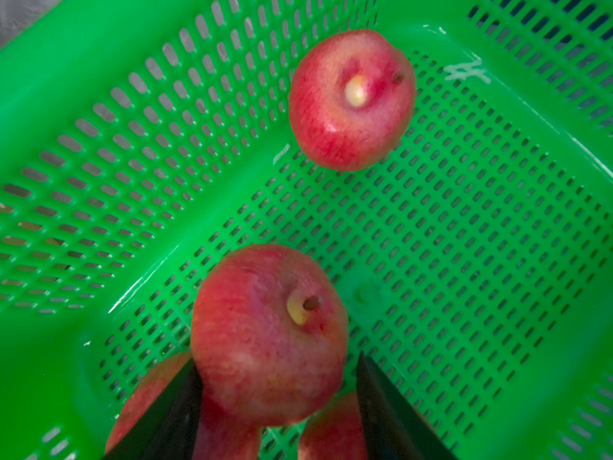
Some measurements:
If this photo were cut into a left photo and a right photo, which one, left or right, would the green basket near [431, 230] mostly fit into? right
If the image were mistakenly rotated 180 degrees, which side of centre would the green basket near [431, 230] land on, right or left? left
